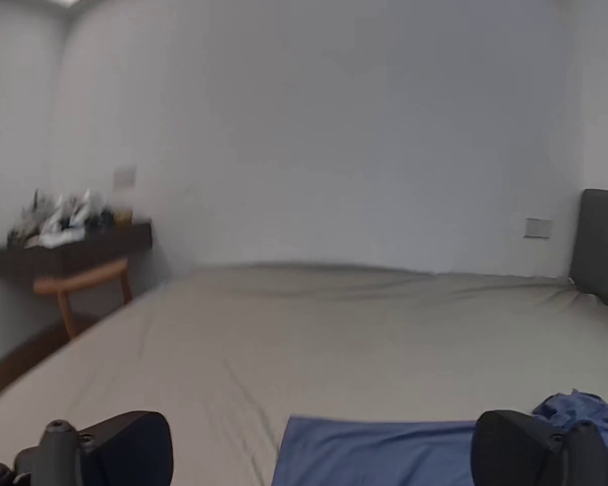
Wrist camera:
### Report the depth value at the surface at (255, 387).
About 536 millimetres.

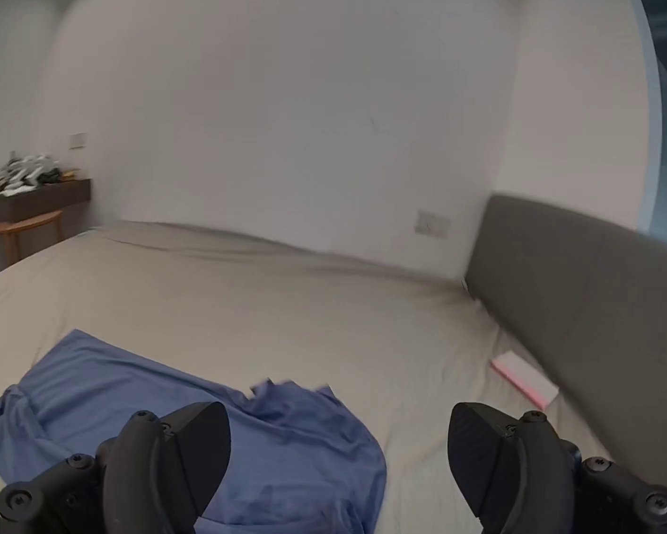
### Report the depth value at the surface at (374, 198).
About 1240 millimetres.

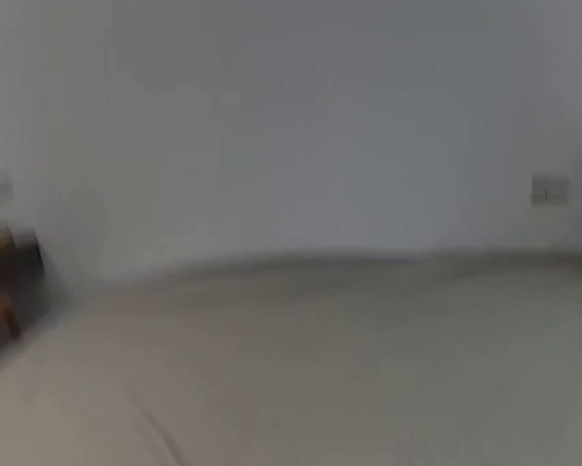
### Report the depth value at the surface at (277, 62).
About 1417 millimetres.

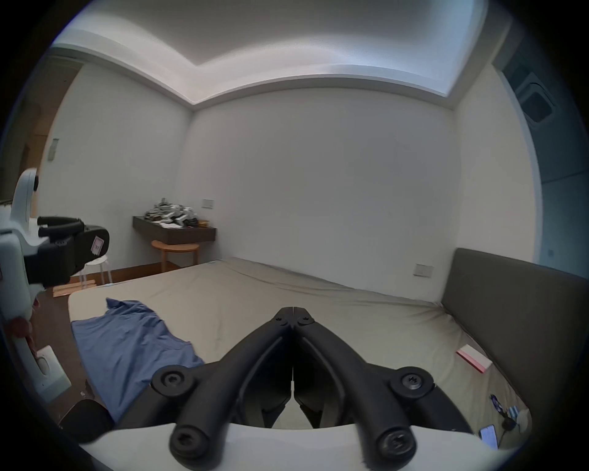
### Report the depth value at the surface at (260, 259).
About 1610 millimetres.

